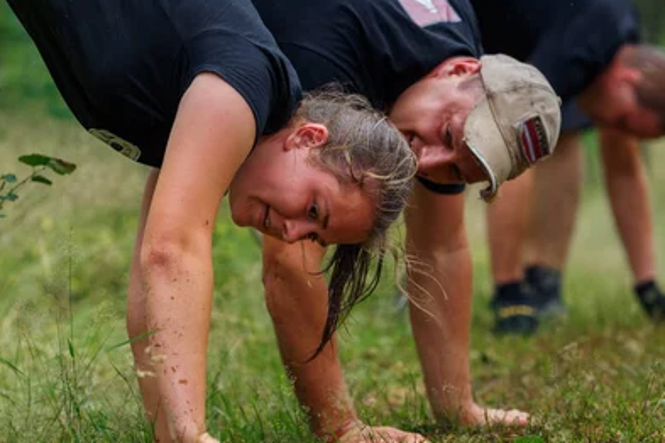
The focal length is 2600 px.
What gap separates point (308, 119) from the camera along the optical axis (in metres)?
5.58

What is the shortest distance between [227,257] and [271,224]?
466cm

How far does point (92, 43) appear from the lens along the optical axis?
5546mm

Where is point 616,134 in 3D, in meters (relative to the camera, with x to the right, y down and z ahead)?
(1.25, -0.38, 11.51)

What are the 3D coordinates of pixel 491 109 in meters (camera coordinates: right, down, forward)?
(0.37, -0.26, 6.11)

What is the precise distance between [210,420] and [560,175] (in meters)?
5.31

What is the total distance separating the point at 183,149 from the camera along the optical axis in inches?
198

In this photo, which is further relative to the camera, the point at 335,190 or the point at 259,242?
the point at 259,242

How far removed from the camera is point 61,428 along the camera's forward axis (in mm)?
5761

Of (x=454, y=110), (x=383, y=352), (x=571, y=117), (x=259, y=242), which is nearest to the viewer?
(x=454, y=110)

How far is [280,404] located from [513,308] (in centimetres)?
392

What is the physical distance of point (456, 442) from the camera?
19.4 ft

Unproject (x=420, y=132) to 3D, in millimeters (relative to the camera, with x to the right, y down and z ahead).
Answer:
(213, -215, 6306)

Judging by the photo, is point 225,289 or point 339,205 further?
point 225,289

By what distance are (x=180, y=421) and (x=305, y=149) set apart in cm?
76

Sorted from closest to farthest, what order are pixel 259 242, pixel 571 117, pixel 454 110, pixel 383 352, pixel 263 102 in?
pixel 263 102 → pixel 454 110 → pixel 259 242 → pixel 383 352 → pixel 571 117

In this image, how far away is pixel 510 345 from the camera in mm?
9525

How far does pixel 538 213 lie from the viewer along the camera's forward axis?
38.0 ft

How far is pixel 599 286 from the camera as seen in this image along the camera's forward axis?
43.6 ft

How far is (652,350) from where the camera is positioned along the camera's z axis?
28.2 feet

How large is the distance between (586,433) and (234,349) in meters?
2.53

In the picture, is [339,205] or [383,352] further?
[383,352]

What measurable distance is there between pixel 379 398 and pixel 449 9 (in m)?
1.37
